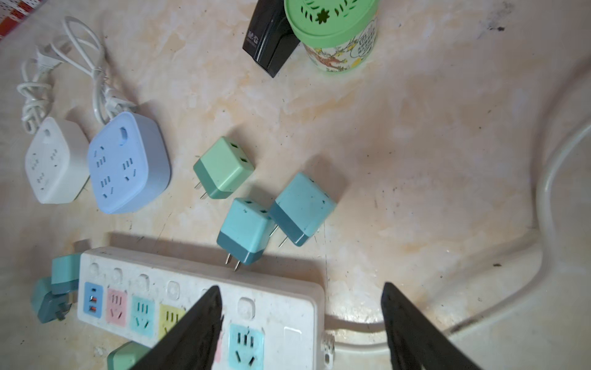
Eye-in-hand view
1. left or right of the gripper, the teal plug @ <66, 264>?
I'd say left.
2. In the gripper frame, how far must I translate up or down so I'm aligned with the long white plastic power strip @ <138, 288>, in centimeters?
It's 10.7 centimeters down in the gripper's frame.
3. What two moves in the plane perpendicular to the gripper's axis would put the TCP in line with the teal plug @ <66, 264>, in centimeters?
The gripper should go 30.5 centimeters left and 12.7 centimeters down.
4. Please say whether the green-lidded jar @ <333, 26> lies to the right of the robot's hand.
yep
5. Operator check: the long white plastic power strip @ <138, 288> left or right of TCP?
I'd say left.
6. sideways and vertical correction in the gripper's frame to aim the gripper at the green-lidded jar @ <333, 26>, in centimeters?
You'd move 2.6 centimeters right and 11.2 centimeters up.
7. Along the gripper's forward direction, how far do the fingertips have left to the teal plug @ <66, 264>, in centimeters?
Around 13.9 centimeters forward.
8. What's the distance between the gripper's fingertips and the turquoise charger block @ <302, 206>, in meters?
Looks like 0.080 meters.
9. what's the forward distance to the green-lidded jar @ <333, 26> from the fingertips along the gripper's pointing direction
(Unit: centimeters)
The green-lidded jar @ <333, 26> is 10.9 centimeters ahead.
